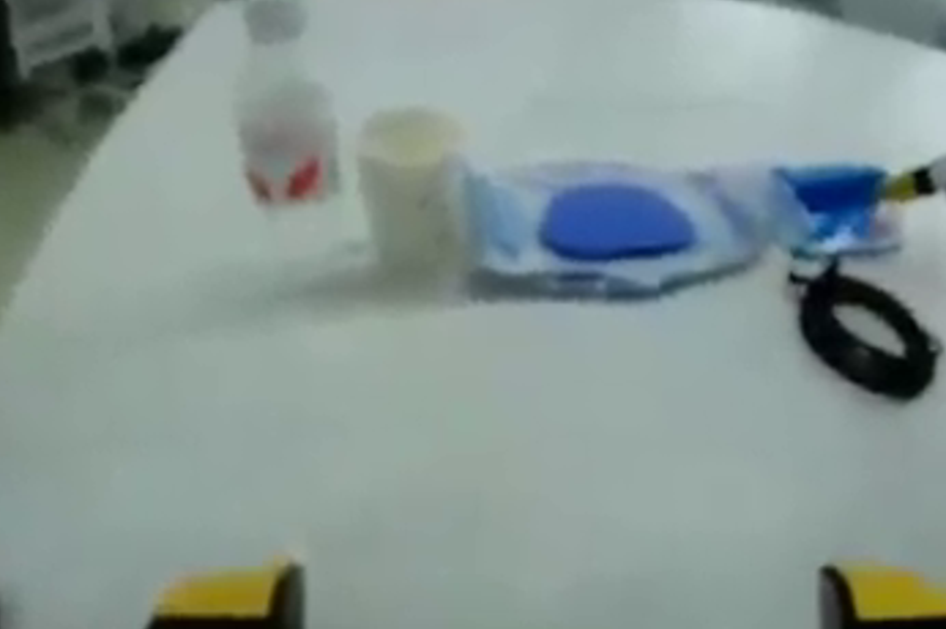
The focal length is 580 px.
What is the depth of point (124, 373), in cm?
27.1
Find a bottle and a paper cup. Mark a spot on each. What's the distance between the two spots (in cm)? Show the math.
Bottle: at (285, 102), depth ≈ 25.5 cm
Paper cup: at (411, 149), depth ≈ 31.5 cm
Offset in the image plane ≈ 5.5 cm
Depth offset = 31.5 − 25.5 = 6.0 cm
Distance = √(offset in the image plane² + depth offset²) = √(5.5² + 6.0²) = 8.1 cm
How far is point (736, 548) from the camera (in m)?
0.249
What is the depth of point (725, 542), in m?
0.251
